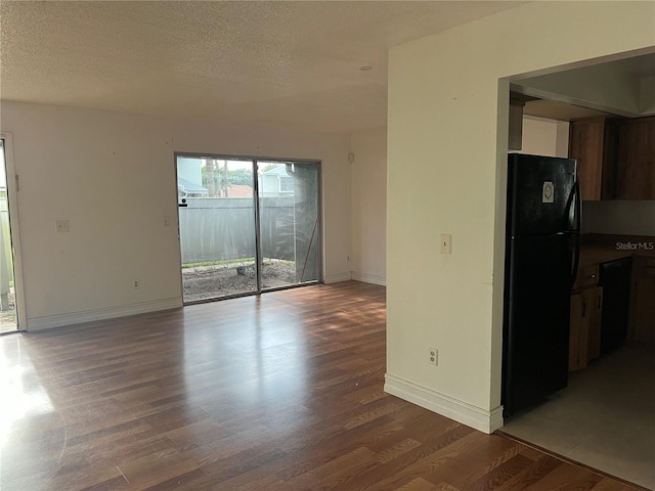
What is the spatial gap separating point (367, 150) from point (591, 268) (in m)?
4.35

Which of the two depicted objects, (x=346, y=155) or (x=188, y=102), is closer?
(x=188, y=102)

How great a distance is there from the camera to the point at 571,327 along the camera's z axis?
356cm

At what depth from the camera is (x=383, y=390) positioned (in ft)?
11.1

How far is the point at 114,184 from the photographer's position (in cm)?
550

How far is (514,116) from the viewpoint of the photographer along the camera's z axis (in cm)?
296

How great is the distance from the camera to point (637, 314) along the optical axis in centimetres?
439

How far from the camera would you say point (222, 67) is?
351 centimetres

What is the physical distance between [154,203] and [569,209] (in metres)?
4.64

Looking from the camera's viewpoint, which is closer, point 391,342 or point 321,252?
point 391,342

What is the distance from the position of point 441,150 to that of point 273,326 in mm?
3009

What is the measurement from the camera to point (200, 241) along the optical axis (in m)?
6.33

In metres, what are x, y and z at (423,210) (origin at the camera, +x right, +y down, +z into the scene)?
(0.62, -0.23, 3.01)

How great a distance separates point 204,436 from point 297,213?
4893 millimetres

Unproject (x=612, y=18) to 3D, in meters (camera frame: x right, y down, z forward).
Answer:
(1.29, -1.03, 2.12)

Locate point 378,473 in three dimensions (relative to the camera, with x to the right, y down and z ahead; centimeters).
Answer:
(26, 116, 238)

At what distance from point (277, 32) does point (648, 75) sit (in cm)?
320

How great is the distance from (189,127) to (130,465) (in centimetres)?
450

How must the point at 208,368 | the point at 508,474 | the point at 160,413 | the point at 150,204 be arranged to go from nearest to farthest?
the point at 508,474 → the point at 160,413 → the point at 208,368 → the point at 150,204

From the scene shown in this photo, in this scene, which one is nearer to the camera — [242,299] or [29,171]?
[29,171]

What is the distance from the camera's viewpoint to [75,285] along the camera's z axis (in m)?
5.32

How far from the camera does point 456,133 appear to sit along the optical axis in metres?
2.79

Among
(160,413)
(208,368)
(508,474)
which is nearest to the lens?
(508,474)
